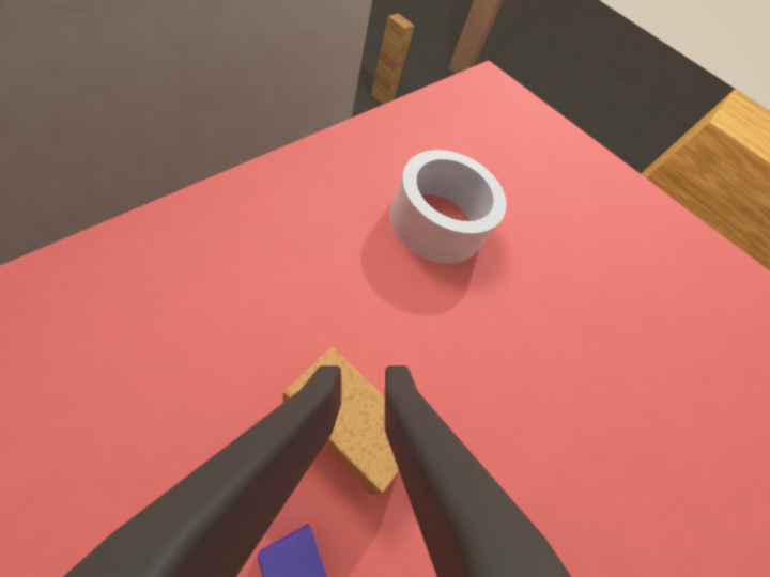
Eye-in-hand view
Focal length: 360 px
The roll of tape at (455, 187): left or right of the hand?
right
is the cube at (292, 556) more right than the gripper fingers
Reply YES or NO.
NO
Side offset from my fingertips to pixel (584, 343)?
right by 19.5 cm
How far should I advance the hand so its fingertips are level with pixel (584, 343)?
about 19.8 cm
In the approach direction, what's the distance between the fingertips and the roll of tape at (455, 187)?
about 25.0 cm
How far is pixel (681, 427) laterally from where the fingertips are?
right by 27.0 cm
